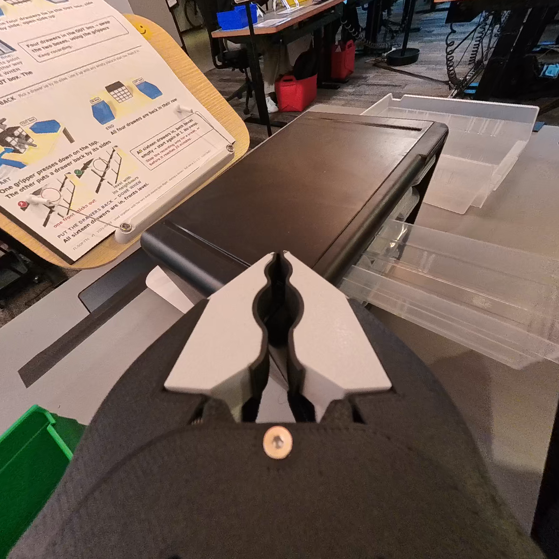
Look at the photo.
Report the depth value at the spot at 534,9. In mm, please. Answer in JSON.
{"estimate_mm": 1656}
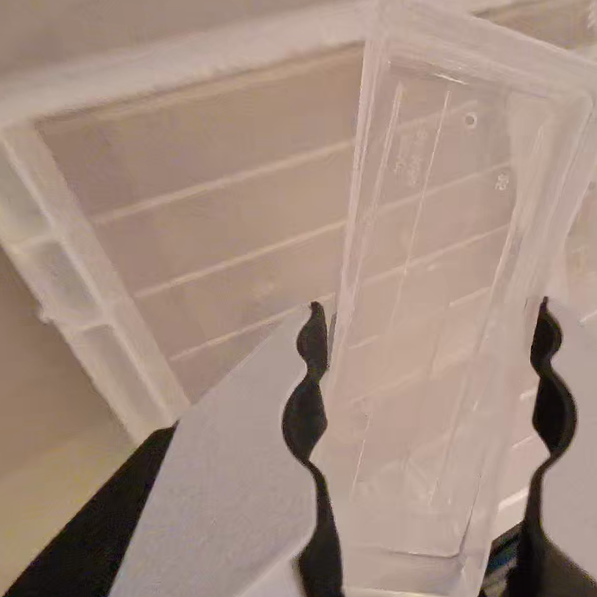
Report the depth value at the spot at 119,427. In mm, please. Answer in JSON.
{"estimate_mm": 284}
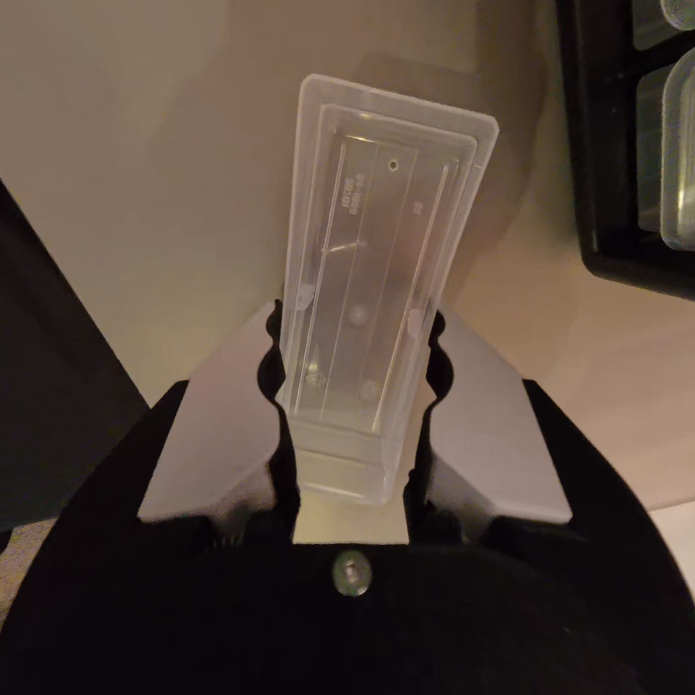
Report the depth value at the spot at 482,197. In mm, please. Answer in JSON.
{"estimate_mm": 145}
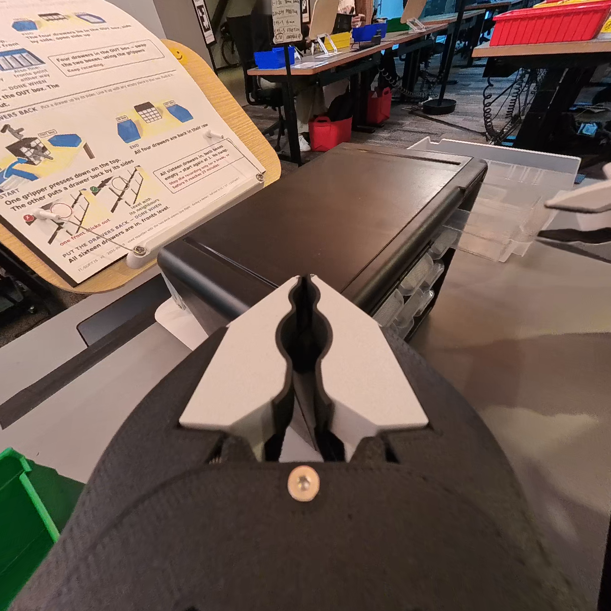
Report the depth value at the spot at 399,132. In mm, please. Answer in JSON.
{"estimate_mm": 2862}
